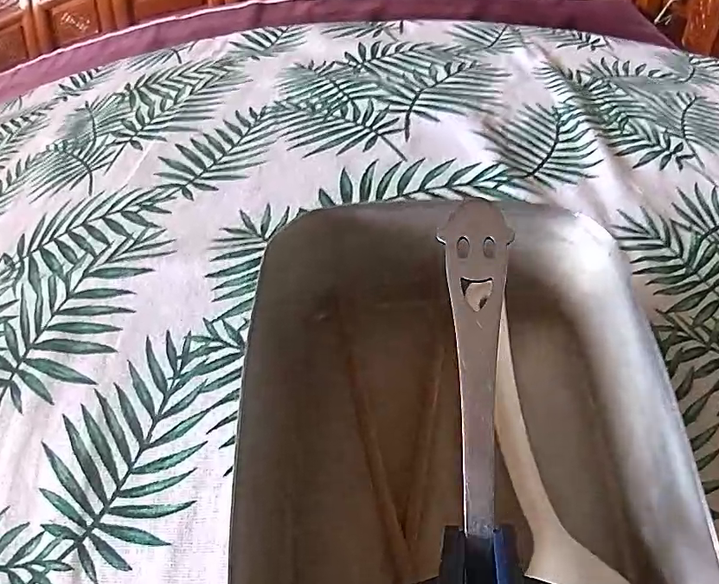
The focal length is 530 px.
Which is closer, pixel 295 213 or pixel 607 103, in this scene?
pixel 295 213

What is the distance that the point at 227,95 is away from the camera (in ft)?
1.301

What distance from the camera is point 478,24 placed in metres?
0.476

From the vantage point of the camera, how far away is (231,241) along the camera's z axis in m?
0.270

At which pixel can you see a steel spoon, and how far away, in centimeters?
[477,341], 12.9 centimeters

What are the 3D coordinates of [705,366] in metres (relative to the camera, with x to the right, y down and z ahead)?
(0.151, 0.027, 0.197)

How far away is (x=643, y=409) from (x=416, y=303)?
101 mm

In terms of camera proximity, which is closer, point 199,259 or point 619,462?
point 619,462

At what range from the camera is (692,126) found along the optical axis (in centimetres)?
35.1

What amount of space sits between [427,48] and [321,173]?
21.0cm

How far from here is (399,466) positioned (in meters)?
0.178

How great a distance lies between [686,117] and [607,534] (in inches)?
14.27

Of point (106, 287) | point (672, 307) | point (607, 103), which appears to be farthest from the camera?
point (607, 103)

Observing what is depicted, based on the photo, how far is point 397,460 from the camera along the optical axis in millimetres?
180

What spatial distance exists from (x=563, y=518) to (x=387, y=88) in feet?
1.038

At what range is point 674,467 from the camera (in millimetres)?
121

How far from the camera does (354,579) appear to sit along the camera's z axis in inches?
6.00

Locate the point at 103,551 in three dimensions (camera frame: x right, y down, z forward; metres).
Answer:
(-0.101, 0.088, 0.166)
